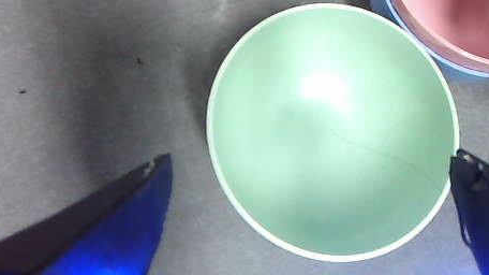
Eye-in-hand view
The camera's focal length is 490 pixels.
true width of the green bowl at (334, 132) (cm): 14.7
